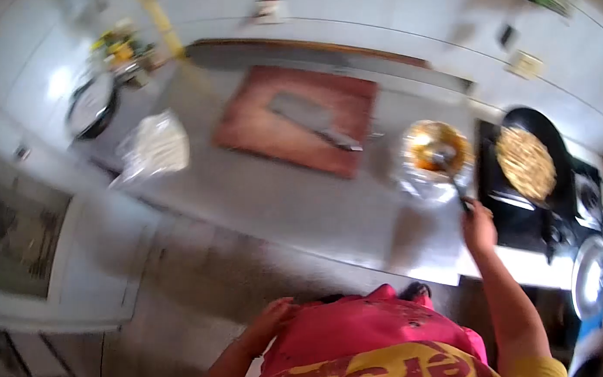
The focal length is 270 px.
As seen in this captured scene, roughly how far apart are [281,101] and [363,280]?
923mm

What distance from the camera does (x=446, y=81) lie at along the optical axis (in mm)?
680

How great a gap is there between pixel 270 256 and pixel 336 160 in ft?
2.55

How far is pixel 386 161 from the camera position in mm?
648

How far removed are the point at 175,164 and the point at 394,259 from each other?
0.68 m

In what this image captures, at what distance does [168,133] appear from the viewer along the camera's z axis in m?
0.78

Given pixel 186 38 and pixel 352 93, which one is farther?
pixel 186 38

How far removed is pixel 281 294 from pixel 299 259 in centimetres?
24.4

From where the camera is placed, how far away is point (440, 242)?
0.59 metres

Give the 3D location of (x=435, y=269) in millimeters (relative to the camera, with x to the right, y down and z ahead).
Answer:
(336, 209, 590)

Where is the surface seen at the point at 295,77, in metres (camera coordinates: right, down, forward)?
(-0.023, -0.351, 0.789)

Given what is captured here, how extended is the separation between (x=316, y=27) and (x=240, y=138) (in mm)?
406

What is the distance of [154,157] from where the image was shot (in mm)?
757

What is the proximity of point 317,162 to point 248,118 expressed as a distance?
0.850ft

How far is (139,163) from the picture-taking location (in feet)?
2.51

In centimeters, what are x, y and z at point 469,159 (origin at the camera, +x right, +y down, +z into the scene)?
(41.3, -6.9, 56.0)

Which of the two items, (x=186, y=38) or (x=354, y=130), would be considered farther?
(x=186, y=38)

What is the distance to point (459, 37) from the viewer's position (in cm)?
55.4

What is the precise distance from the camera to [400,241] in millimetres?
626

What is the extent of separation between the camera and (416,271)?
0.60 meters
